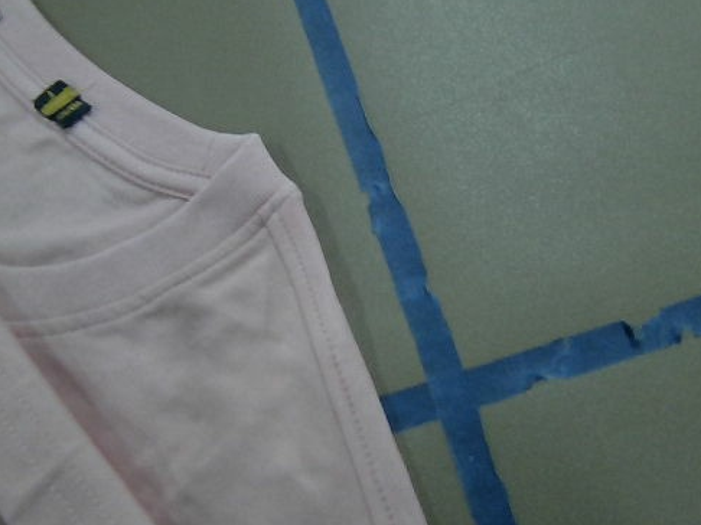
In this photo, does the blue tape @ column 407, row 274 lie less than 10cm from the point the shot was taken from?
No.

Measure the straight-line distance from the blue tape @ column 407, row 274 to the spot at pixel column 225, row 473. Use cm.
7.0

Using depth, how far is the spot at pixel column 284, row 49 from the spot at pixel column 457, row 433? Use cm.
12.9

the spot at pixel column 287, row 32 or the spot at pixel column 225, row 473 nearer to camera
spot at pixel column 225, row 473

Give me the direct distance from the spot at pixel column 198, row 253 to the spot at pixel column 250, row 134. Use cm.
3.9

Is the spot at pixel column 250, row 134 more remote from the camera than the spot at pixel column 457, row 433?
Yes.

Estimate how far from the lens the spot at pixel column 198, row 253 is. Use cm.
19.0

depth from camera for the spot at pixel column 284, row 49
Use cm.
21.2

